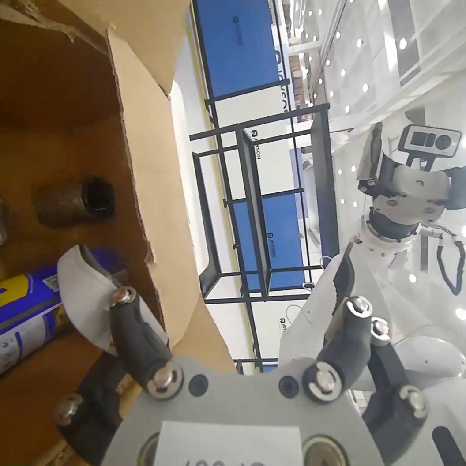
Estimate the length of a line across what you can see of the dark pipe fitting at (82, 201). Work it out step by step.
Actual size ≈ 7.6 cm
Edges: (36, 212), (115, 194)
Size in the image = √((115 − 36)² + (212 − 194)²) = 81 px
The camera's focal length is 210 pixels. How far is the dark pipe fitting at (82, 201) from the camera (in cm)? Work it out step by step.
Distance = focal length × actual size / size in the image = 210 × 7.6 / 81 = 19.7 cm
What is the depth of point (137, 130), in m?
0.13
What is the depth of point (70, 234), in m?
0.23
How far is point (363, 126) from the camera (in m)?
5.00
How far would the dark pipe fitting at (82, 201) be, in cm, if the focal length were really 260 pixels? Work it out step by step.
Distance = focal length × actual size / size in the image = 260 × 7.6 / 81 = 24.4 cm
